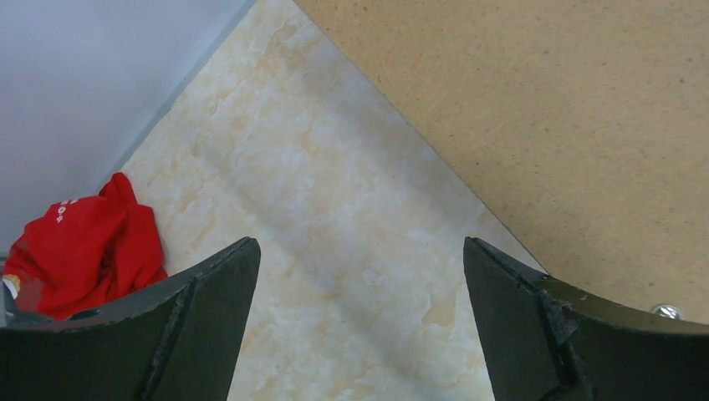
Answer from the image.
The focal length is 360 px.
the spot at pixel (308, 92) or the spot at pixel (290, 348) nearer camera - The spot at pixel (290, 348).
the spot at pixel (238, 321) vs the spot at pixel (65, 225) farther - The spot at pixel (65, 225).
the spot at pixel (467, 195) depth from viewpoint - 365 mm.
